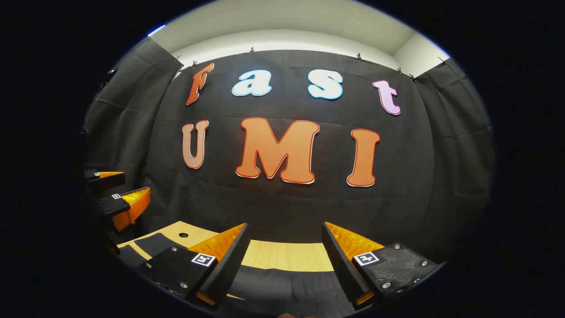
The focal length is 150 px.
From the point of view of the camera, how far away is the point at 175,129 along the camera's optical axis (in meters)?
0.681

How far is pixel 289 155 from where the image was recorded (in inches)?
24.27

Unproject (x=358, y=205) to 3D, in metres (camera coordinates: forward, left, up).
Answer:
(0.599, -0.364, -0.235)

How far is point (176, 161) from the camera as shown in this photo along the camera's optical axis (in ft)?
2.212

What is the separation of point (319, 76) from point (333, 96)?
6.54 inches

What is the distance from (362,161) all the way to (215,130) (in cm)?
74.7

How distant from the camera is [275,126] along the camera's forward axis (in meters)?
0.635

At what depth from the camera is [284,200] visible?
624 mm

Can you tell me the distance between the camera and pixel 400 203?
0.579 m

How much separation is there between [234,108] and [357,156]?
66.1 cm

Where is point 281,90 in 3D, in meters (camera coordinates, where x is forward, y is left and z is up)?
(0.639, 0.011, 0.413)

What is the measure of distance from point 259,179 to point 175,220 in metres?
0.703

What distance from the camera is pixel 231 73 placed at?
0.663 meters

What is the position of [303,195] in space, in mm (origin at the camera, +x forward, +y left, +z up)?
(617, -87, -169)

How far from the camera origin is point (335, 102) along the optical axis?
0.615m

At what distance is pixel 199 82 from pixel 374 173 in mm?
1211

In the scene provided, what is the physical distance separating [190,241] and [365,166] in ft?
3.269

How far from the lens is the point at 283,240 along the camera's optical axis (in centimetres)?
63.0
